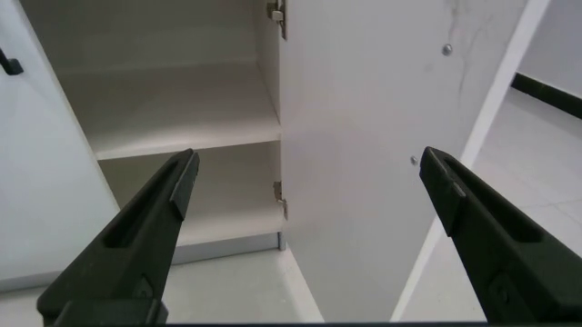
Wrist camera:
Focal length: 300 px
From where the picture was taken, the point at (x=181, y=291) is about 76.9 centimeters away.
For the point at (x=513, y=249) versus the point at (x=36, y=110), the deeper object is the point at (x=36, y=110).
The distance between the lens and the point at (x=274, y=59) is 59.9 centimeters.
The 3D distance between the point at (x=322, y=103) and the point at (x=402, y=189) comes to 17.7 centimeters.
